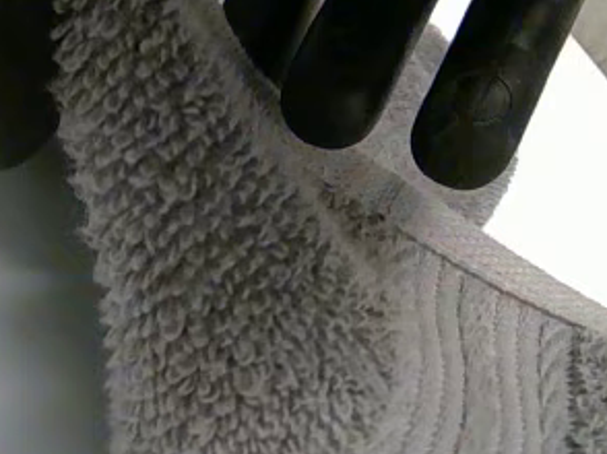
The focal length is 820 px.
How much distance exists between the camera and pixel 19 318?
0.583ft

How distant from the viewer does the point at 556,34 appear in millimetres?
121

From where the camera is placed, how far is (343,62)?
0.404 feet

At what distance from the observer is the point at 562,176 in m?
0.473

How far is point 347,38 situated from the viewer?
0.403 ft

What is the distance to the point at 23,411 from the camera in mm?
168

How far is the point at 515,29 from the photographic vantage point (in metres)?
0.119

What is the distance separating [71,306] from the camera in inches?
7.36
